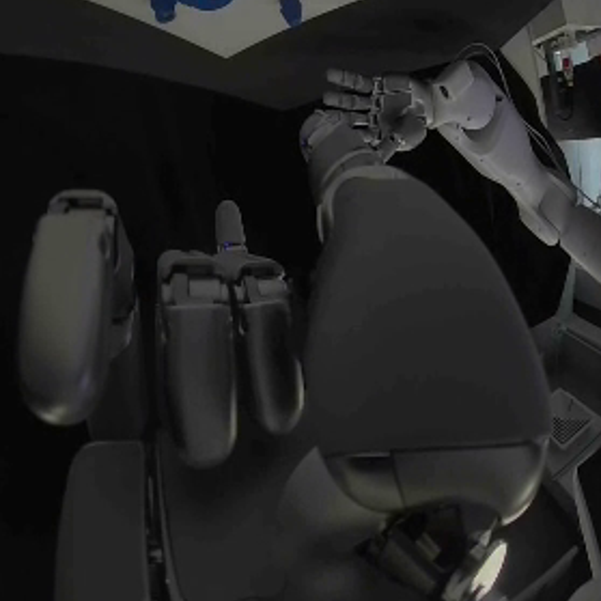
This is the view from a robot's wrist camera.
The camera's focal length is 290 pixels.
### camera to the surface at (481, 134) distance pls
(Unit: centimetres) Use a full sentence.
In camera coordinates, the surface at (481, 134) has a depth of 36.2 centimetres.

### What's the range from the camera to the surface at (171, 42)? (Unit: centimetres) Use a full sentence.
The surface at (171, 42) lies at roughly 23.5 centimetres from the camera.

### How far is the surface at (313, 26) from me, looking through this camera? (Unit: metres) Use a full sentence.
The surface at (313, 26) lies at roughly 0.293 metres from the camera.

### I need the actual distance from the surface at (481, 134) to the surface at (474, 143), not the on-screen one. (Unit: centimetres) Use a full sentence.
Between the surface at (481, 134) and the surface at (474, 143), the distance is 1.5 centimetres.

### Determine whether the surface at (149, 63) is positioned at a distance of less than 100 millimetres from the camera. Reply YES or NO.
NO

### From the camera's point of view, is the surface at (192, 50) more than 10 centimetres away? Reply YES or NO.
YES

